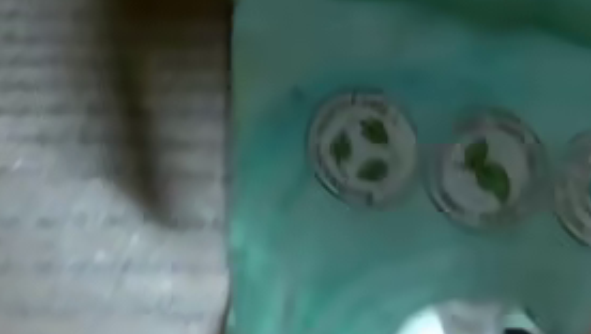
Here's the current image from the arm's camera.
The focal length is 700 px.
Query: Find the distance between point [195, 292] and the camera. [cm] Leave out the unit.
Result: 12.0
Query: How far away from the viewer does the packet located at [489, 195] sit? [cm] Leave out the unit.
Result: 8.5
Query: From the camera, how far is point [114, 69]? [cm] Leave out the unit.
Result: 10.1
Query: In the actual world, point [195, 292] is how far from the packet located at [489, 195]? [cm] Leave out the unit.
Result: 5.6
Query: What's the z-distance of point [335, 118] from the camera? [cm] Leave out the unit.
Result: 8.6
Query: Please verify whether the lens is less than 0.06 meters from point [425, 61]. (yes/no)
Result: no
